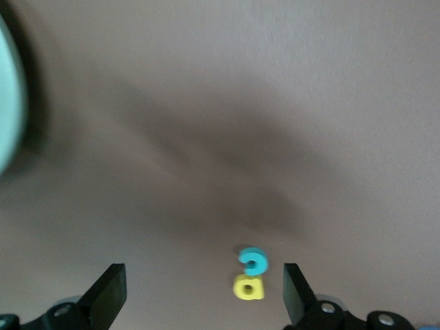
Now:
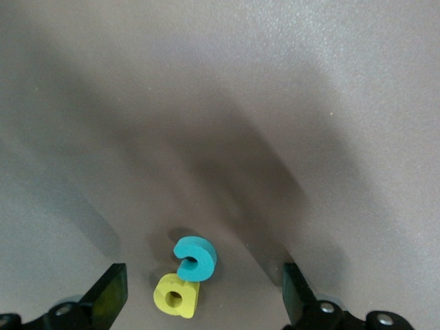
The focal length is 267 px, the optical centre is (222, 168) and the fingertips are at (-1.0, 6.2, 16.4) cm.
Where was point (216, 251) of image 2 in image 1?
[265, 253]
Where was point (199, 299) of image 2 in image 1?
[264, 286]
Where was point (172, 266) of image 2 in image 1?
[241, 268]
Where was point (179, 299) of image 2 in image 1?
[252, 289]
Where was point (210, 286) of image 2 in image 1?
[268, 276]
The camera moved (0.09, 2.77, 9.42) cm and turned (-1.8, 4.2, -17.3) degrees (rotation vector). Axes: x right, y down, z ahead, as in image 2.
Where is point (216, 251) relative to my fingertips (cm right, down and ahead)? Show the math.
Same point in image 1: (265, 253)
Lens distortion: small
Without the rotation = (265, 253) rotated by (1.8, -4.2, 17.3) degrees = (220, 249)
Disparity in x = 220 - 216 = 4 px, too small to triangulate
Depth: about 14.6 cm
Right of the camera = (x - centre x) * depth / focal length = (216 - 222) * 14.6 / 267 = -0.3 cm
Down from the camera = (y - centre y) * depth / focal length = (251 - 168) * 14.6 / 267 = 4.5 cm
From the fingertips = (right, down, depth) - fingertips = (-0.3, 4.5, 14.6) - (-1.0, 6.2, 16.4) = (0.7, -1.7, -1.8) cm
Is that point where the fingertips would close? maybe
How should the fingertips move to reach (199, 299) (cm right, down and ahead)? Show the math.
Same point in image 1: (264, 286)
Lens distortion: small
Without the rotation = (264, 286) rotated by (1.8, -4.2, 17.3) degrees = (209, 280)
Disparity in y = 280 - 299 = -19 px
Pixels from centre = 280 - 168 = 112 px
Depth = (focal length * move down - pixels from centre * move ahead) / disparity = (267 * 2.77 - 112 * 9.42) / (-19) = (739.59 - 1055.04) / (-19) = -315.45 / (-19) = 16.6 cm
Right of the camera = (x - centre x) * depth / focal length = (199 - 222) * 16.6 / 267 = -1.4 cm
Down from the camera = (y - centre y) * depth / focal length = (299 - 168) * 16.6 / 267 = 8.1 cm
From the fingertips = (right, down, depth) - fingertips = (-1.4, 8.1, 16.6) - (-1.0, 6.2, 16.4) = (-0.4, 1.9, 0.2) cm
Is that point where the fingertips would close? no
